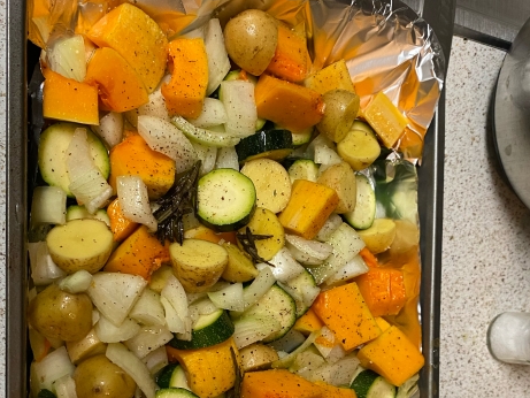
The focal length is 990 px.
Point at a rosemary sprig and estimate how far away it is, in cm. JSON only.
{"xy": [177, 205], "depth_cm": 70.9}
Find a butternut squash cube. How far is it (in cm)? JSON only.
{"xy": [133, 41], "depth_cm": 68.8}
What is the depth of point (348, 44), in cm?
78.3
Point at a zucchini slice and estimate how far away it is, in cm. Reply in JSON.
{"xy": [59, 154], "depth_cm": 68.0}
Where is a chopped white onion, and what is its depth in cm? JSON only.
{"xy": [85, 174], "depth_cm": 68.3}
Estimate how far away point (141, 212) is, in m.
0.686
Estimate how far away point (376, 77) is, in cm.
79.6
